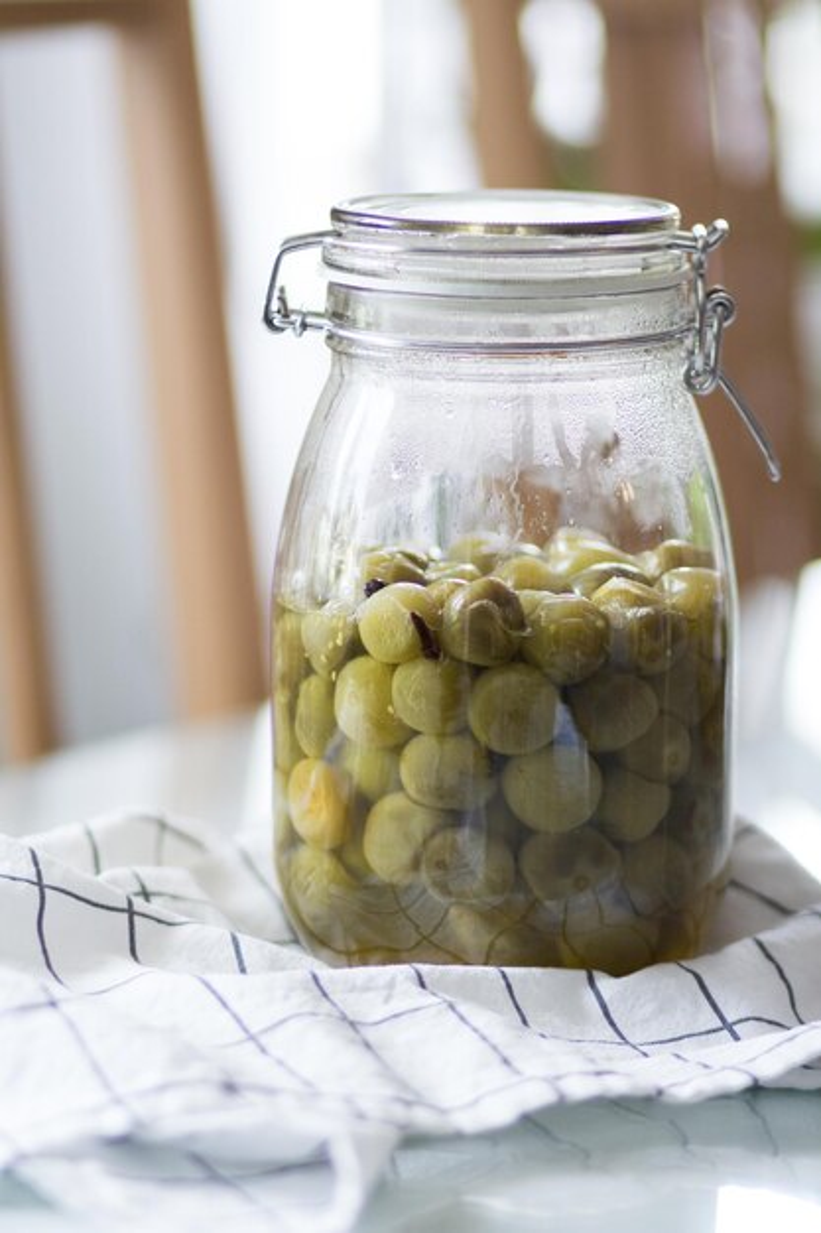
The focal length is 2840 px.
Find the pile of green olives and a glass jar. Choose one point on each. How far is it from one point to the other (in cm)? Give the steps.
Pile of green olives: pixel (505, 755), depth ≈ 71.7 cm
Glass jar: pixel (503, 589), depth ≈ 70.8 cm
Offset in the image plane ≈ 4.2 cm
Depth offset = 71.7 - 70.8 = 0.9 cm
Straight-line distance = √(offset in the image plane² + depth offset²) = √(4.2² + 0.9²) = 4.3 cm
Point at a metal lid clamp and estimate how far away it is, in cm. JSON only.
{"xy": [699, 341], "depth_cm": 76.2}
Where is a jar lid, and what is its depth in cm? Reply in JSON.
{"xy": [503, 241], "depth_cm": 70.5}
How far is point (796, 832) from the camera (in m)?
0.891
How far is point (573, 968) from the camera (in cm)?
74.1
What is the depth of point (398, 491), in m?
0.742
